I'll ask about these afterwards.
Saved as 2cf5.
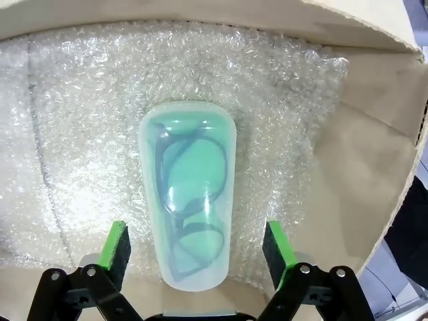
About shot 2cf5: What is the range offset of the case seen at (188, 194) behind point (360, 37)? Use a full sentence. The difference in camera distance, the case seen at (188, 194) minus point (360, 37), is 8.0 centimetres.
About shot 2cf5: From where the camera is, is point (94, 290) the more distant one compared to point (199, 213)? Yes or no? no
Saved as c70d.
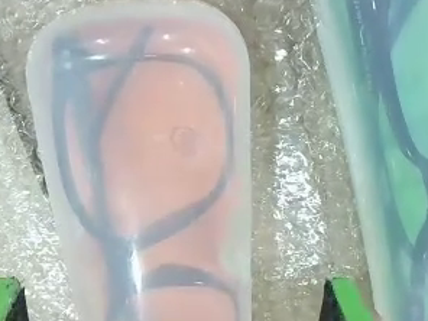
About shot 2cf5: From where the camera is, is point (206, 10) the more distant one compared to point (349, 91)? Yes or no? no
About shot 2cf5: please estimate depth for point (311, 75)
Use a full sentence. Point (311, 75) is at a depth of 14.6 centimetres.
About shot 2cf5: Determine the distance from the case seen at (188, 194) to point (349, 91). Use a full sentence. A straight line from the case seen at (188, 194) to point (349, 91) would be 12.6 centimetres long.
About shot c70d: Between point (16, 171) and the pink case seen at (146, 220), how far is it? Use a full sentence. The vector from the pink case seen at (146, 220) to point (16, 171) has a length of 5.1 centimetres.
